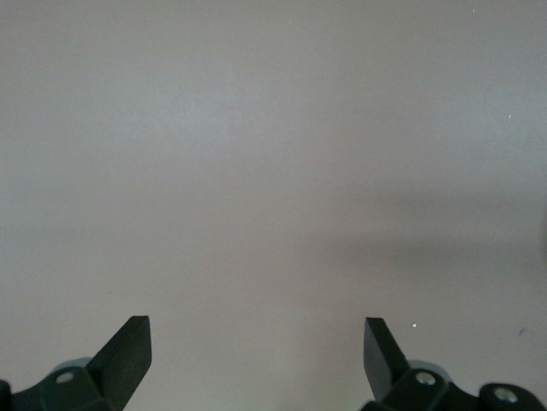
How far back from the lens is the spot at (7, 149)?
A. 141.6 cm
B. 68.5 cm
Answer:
B
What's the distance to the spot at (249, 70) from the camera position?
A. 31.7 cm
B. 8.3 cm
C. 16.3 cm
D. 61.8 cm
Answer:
D
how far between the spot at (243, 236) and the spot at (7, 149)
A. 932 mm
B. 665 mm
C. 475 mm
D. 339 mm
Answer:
C
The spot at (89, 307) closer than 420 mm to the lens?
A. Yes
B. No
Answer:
B
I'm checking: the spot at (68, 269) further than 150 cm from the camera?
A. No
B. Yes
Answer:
A
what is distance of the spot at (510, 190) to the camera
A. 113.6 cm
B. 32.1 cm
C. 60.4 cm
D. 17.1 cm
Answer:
C
